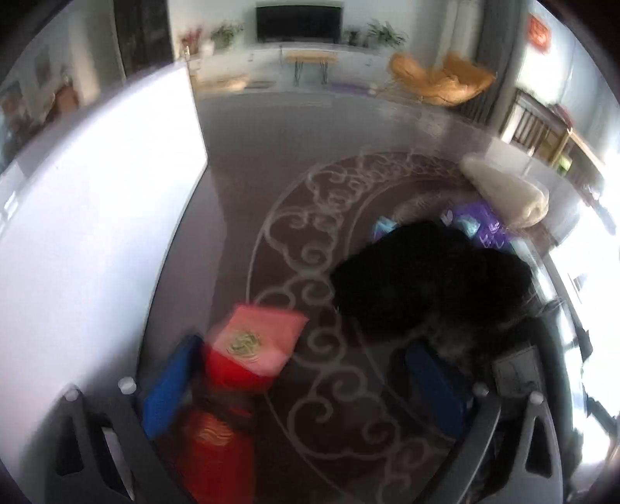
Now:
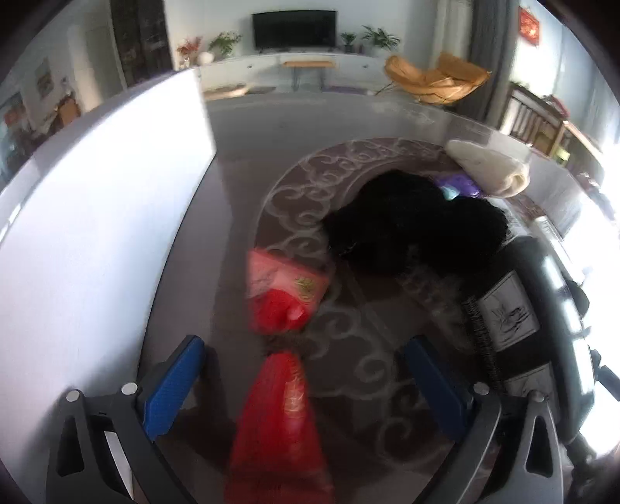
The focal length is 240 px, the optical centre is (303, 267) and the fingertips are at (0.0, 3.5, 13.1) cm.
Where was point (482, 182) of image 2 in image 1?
[499, 209]
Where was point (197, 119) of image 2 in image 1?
[190, 122]
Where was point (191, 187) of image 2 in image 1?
[182, 202]
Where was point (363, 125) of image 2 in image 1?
[371, 134]
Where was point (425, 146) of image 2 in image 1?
[439, 163]
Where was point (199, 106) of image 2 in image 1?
[192, 107]
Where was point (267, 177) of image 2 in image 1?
[267, 195]
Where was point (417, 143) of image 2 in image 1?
[430, 158]
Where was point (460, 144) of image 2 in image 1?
[476, 164]
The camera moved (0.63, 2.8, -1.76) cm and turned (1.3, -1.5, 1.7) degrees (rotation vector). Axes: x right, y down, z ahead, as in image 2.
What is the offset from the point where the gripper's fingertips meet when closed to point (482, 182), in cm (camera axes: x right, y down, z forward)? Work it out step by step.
In image 1: (499, 209)
Lens distortion: too large to triangulate
Estimated depth ~ 16.8 cm
Right of the camera ~ 16.9 cm
Down from the camera ~ -8.0 cm
Offset = (right, down, depth) - fingertips = (16.9, -8.0, 16.8) - (0.0, 3.5, 13.1) = (16.9, -11.5, 3.7) cm
If I closed now, would that point be between the fingertips? no
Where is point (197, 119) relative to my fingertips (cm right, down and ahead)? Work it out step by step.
In image 1: (190, 122)
Lens distortion: too large to triangulate
Estimated depth ~ 16.3 cm
Right of the camera ~ -9.1 cm
Down from the camera ~ -12.8 cm
Offset = (right, down, depth) - fingertips = (-9.1, -12.8, 16.3) - (0.0, 3.5, 13.1) = (-9.1, -16.3, 3.2) cm
If I closed now, would that point be between the fingertips? no
